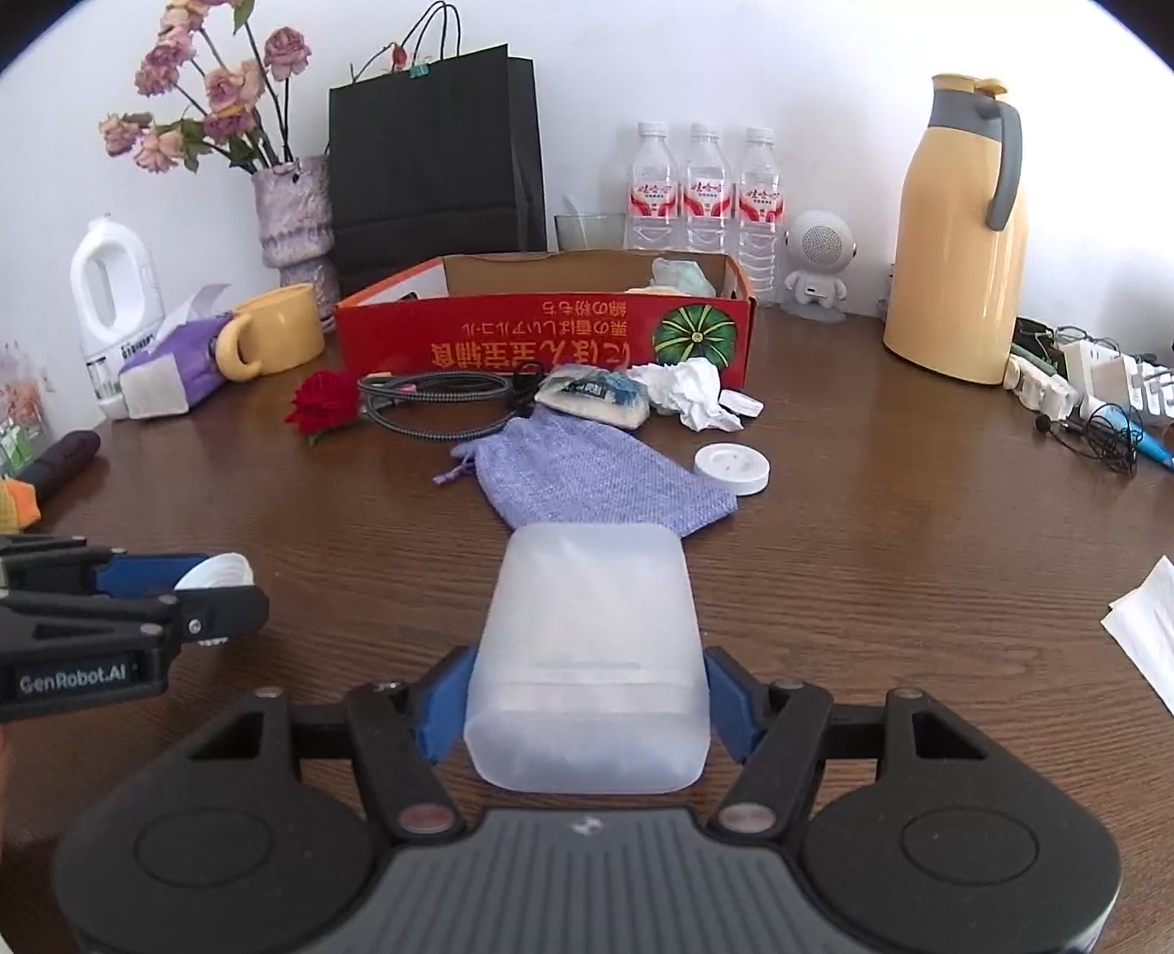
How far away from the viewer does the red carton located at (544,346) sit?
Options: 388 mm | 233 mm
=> 388 mm
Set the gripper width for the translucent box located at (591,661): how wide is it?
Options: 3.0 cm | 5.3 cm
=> 5.3 cm
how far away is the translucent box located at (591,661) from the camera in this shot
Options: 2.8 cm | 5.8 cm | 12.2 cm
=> 12.2 cm
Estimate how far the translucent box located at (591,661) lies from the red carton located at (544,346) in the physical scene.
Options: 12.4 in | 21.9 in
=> 12.4 in
